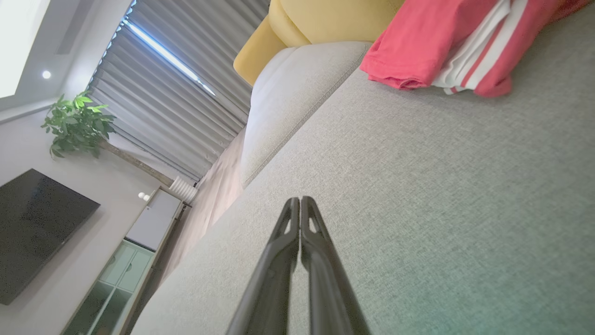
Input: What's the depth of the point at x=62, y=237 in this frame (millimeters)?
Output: It's roughly 2002 millimeters from the lens.
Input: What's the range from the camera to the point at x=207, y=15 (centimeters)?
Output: Its depth is about 295.1 centimeters.
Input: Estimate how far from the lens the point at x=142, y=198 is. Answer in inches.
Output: 117.9 inches.
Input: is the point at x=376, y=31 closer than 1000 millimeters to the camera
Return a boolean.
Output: True
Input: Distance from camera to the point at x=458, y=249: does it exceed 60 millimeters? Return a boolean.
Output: True
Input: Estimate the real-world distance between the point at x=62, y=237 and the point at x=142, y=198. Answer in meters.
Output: I get 1.039 meters.
